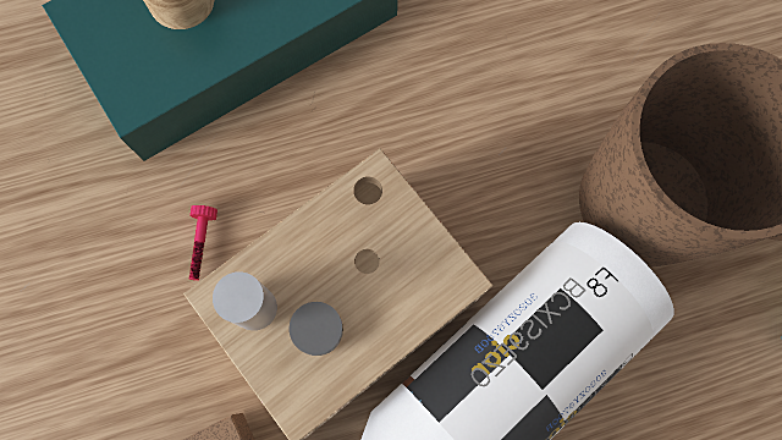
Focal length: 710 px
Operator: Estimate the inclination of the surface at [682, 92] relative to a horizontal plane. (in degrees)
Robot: ~87°.
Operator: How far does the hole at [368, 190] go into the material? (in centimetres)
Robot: ~1.0 cm.
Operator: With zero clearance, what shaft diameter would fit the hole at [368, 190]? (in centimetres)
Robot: ~1.4 cm.
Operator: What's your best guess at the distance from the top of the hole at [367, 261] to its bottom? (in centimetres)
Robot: ~0.4 cm.
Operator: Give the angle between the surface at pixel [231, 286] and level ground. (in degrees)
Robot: ~0°.
